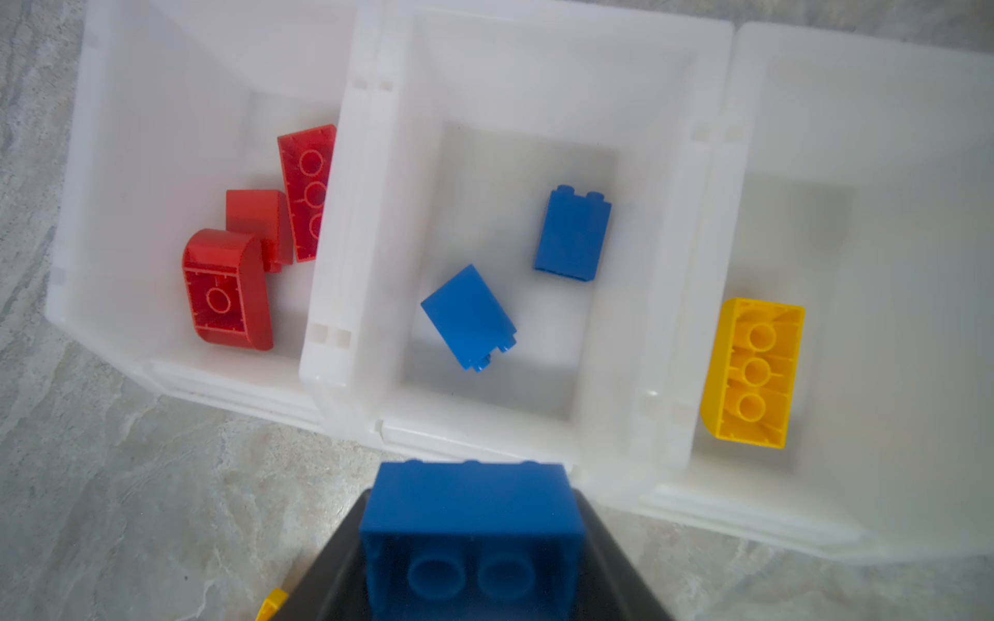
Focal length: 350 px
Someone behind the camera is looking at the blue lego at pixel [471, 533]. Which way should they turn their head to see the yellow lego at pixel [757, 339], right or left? Right
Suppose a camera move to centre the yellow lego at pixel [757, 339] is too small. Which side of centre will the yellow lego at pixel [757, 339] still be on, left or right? Right
